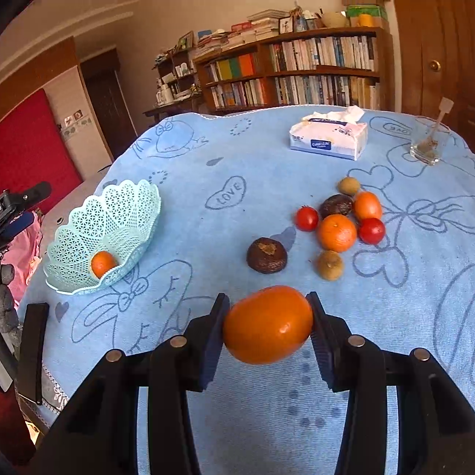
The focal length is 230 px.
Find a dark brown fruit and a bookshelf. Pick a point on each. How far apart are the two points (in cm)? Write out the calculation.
Dark brown fruit: at (266, 255), depth ≈ 21.6 cm
Bookshelf: at (295, 69), depth ≈ 114.6 cm
Difference in the image plane ≈ 113.8 cm
Depth difference = 114.6 − 21.6 = 93.0 cm
Distance = √(difference in the image plane² + depth difference²) = √(113.8² + 93.0²) = 147.0 cm
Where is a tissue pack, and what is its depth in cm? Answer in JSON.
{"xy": [329, 138], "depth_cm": 33.7}
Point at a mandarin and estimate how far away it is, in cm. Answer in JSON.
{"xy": [337, 233], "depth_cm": 21.1}
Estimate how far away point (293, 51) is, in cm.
104.1
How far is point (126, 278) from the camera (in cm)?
24.8
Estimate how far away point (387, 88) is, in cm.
88.0
